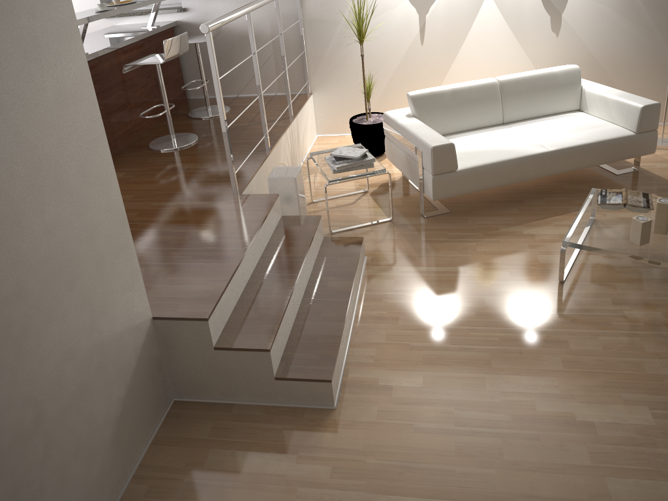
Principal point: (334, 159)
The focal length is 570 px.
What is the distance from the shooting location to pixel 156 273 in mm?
2759

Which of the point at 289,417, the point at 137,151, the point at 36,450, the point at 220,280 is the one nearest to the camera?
the point at 36,450

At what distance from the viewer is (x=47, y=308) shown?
5.89 feet

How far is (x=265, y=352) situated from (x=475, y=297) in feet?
4.11

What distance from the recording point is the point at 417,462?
2.18 m

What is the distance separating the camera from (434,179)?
372cm

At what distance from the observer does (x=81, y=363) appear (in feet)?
6.41

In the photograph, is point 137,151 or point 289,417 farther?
point 137,151

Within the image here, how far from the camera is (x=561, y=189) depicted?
4.18m

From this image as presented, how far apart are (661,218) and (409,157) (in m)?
1.61

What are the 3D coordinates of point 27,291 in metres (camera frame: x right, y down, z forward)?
(-0.92, 0.40, 1.71)

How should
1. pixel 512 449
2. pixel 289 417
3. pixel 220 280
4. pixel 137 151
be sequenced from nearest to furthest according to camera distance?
1. pixel 512 449
2. pixel 289 417
3. pixel 220 280
4. pixel 137 151

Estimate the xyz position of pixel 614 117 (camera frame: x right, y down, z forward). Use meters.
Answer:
(2.08, -0.31, 4.23)

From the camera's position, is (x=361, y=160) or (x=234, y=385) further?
(x=361, y=160)

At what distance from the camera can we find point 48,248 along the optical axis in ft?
5.93

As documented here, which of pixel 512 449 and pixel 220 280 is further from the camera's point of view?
pixel 220 280

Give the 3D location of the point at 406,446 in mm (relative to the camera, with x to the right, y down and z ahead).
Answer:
(286, 1131, 2248)

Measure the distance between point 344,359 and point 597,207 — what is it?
5.80 feet

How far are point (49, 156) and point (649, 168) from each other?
4.19m

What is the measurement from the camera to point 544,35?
508 centimetres

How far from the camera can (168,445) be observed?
2359 millimetres

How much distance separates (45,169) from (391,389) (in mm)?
1693

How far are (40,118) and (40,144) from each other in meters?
0.08
